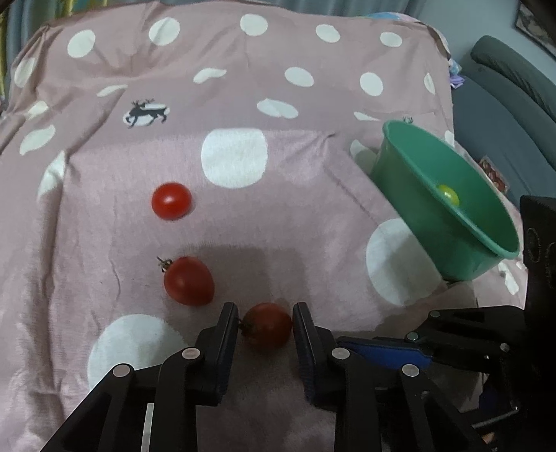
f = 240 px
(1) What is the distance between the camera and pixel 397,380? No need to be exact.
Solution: 6 centimeters
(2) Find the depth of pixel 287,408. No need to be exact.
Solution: 10 centimeters
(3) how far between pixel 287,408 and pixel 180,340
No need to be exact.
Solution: 7 centimeters
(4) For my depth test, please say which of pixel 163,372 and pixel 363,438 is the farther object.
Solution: pixel 163,372
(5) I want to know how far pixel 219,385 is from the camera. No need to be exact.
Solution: 6 centimeters
